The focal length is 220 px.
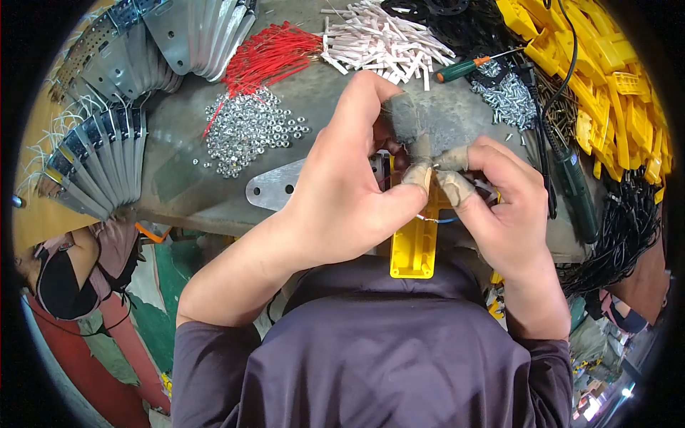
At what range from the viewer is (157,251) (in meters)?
1.093

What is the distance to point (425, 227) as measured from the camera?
208 mm

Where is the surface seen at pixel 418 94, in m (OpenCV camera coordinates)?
(0.076, -0.135, 0.194)

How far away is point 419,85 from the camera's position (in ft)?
0.629

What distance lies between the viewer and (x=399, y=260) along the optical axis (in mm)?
220

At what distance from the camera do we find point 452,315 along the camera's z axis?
0.575 feet

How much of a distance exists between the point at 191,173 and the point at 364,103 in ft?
0.744

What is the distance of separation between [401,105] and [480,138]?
69 millimetres

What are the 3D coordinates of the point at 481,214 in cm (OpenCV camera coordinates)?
(9.0, -0.5, 12.6)

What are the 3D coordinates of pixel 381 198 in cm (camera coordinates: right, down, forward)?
(1.9, -1.3, 12.0)

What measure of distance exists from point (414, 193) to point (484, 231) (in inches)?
2.32

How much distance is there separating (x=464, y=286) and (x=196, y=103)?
42.8cm

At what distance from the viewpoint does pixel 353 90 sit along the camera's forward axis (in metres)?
0.093

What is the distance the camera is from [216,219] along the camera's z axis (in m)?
0.223

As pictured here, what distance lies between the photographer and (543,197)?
9.1 centimetres

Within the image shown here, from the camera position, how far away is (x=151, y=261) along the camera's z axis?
3.598 ft

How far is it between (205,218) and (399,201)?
0.729 ft
